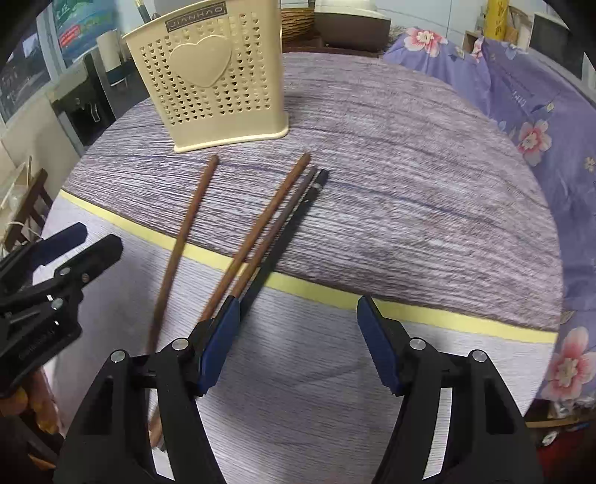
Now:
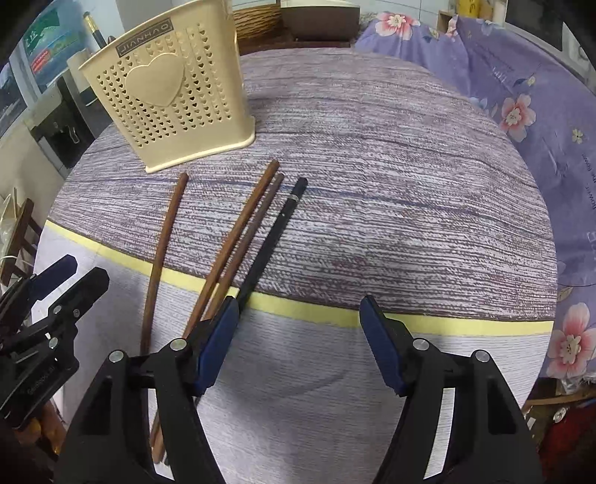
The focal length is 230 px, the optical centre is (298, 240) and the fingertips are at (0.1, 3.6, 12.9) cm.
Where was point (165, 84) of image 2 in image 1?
[209, 65]
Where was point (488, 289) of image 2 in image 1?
[501, 293]
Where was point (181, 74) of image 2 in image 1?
[228, 58]
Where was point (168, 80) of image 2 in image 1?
[213, 62]
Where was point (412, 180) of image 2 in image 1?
[436, 187]
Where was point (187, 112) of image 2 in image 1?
[227, 97]
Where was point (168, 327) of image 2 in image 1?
[185, 303]
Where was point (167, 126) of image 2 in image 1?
[204, 107]
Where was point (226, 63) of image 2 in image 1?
[272, 54]
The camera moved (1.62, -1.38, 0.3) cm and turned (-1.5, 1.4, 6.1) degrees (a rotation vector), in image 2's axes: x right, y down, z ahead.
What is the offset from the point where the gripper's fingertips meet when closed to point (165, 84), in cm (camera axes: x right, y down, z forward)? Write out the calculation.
In image 1: (209, 65)
Lens distortion: too large to triangulate
Estimated depth ≈ 13.3 cm
Right of the camera ≈ -11.0 cm
Down from the camera ≈ -12.9 cm
From the fingertips = (right, down, depth) - fingertips = (-11.0, -12.9, 13.3) - (0.1, 3.6, 12.9) = (-11.1, -16.5, 0.4) cm
If I closed now, would that point be between the fingertips? no
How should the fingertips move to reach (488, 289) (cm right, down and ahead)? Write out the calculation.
In image 1: (501, 293)
Lens distortion: too large to triangulate
Estimated depth ≈ 11.8 cm
Right of the camera ≈ 13.4 cm
Down from the camera ≈ 3.4 cm
From the fingertips = (right, down, depth) - fingertips = (13.4, 3.4, 11.8) - (0.1, 3.6, 12.9) = (13.3, -0.2, -1.1) cm
If I closed now, would that point be between the fingertips? no
